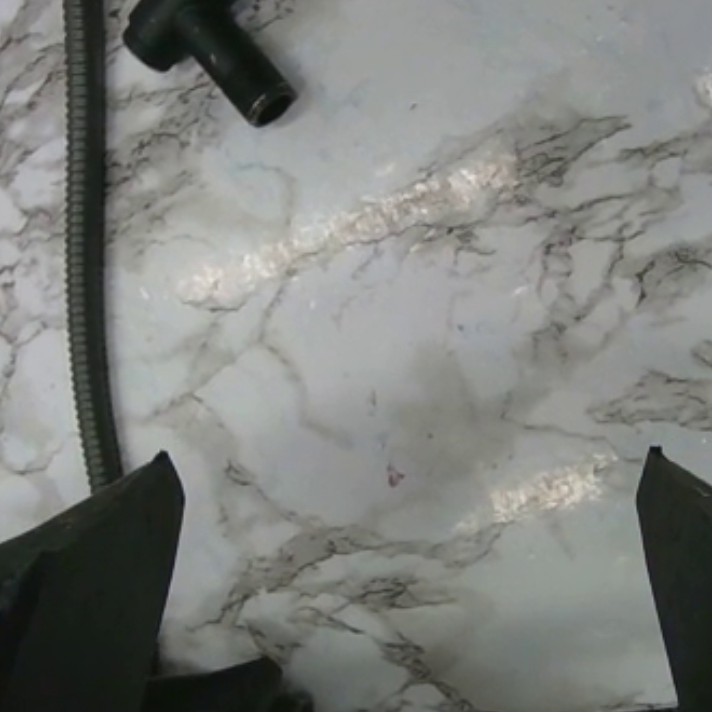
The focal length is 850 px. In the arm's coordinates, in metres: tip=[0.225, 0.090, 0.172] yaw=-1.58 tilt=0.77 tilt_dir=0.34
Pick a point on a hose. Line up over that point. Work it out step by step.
Hose: pixel (80, 173)
Where the gripper would land: (567, 357)
Offset right in the image ~ -0.191 m
Offset up in the image ~ 0.070 m
Image right, in the arm's axes = (cos(yaw), sin(yaw)) = (cos(-1.58), sin(-1.58)) = (-0.009, -1.000)
Image up, in the arm's axes = (-sin(yaw), cos(yaw)) = (1.000, -0.009)
Move = offset right * image right + offset up * image up = -0.191 * (-0.009, -1.000) + 0.070 * (1.000, -0.009) = (0.072, 0.190) m
Target = tip + move = (0.225, 0.090) + (0.072, 0.190) = (0.297, 0.280) m
Distance to move = sqrt(0.072**2 + 0.190**2) = 0.203 m
Lined up already (within 0.02 m)? 0.203 >= 0.02, so no
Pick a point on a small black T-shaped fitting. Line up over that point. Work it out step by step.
Small black T-shaped fitting: pixel (206, 7)
Where the gripper would land: (567, 357)
Offset right in the image ~ -0.124 m
Offset up in the image ~ 0.124 m
Image right, in the arm's axes = (cos(yaw), sin(yaw)) = (cos(-1.58), sin(-1.58)) = (-0.009, -1.000)
Image up, in the arm's axes = (-sin(yaw), cos(yaw)) = (1.000, -0.009)
Move = offset right * image right + offset up * image up = -0.124 * (-0.009, -1.000) + 0.124 * (1.000, -0.009) = (0.125, 0.123) m
Target = tip + move = (0.225, 0.090) + (0.125, 0.123) = (0.350, 0.213) m
Distance to move = sqrt(0.125**2 + 0.123**2) = 0.175 m
Lined up already (within 0.02 m)? 0.175 >= 0.02, so no
